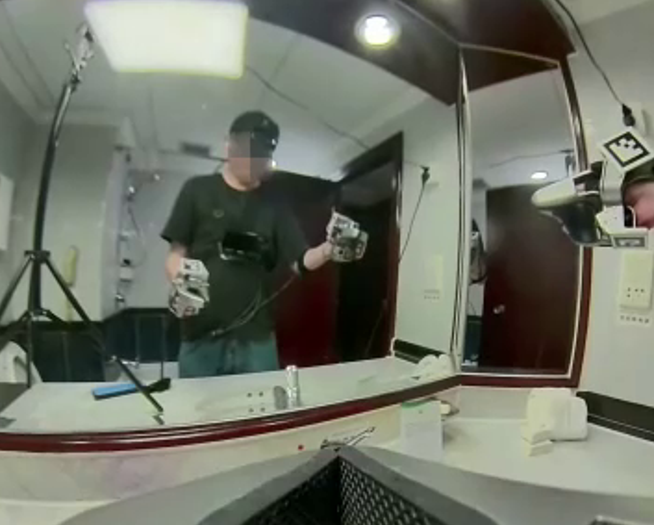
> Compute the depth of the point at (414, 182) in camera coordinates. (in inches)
52.4 inches.
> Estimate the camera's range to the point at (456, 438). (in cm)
56.0 centimeters.
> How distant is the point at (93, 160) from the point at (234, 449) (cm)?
190.2 centimeters.
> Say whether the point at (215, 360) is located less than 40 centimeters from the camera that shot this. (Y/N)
N.
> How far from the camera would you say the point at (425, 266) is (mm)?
1230 millimeters.
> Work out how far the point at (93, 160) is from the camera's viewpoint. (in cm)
142.5 centimeters.
